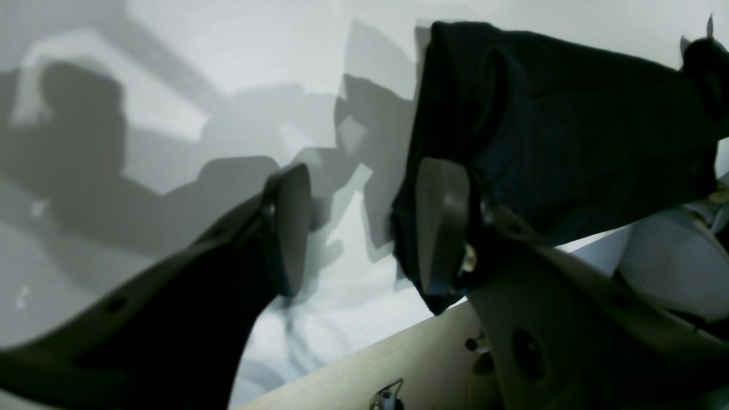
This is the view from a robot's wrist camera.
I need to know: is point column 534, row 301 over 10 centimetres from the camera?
No
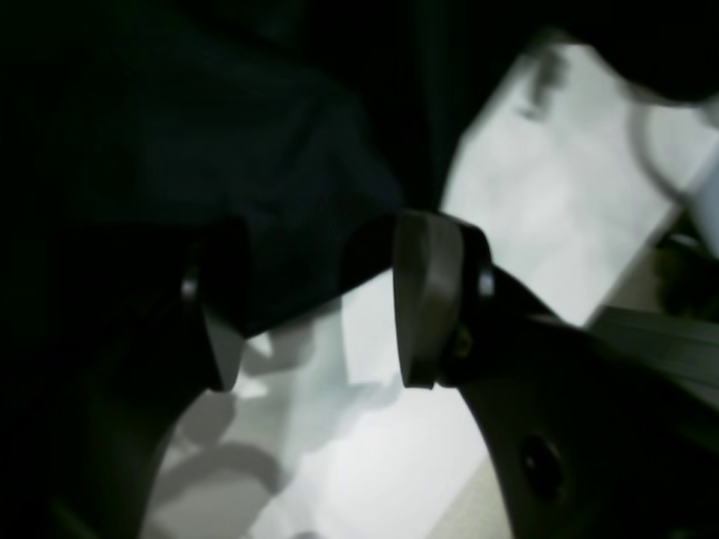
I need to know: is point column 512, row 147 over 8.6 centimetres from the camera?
Yes
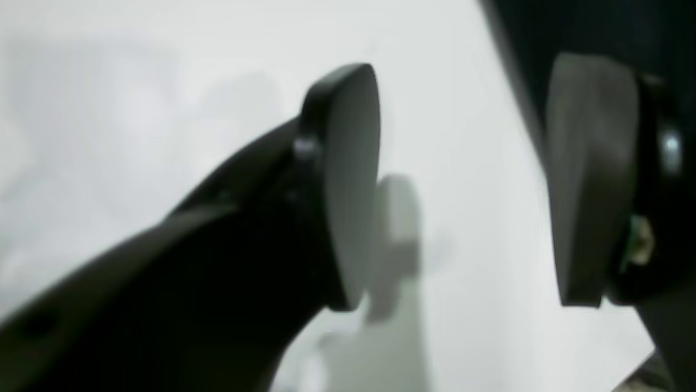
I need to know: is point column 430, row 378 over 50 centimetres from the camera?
No
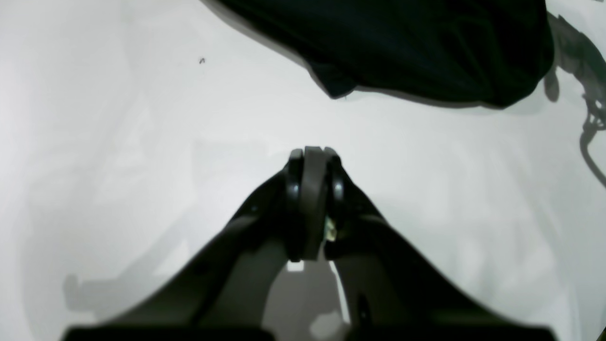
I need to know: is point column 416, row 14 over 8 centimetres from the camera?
Yes
